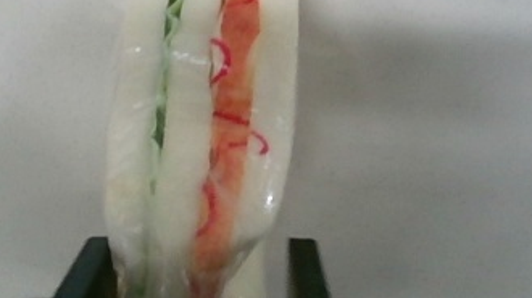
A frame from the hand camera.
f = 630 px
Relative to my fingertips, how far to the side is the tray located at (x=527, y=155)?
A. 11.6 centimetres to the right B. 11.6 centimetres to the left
A
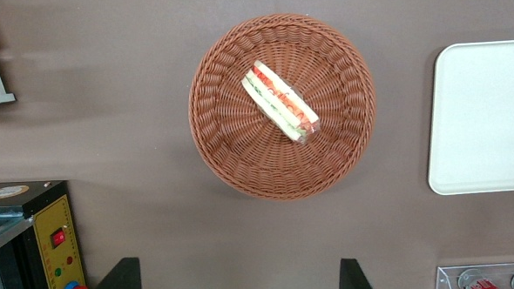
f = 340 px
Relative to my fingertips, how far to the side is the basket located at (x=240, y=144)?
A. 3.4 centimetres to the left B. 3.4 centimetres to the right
A
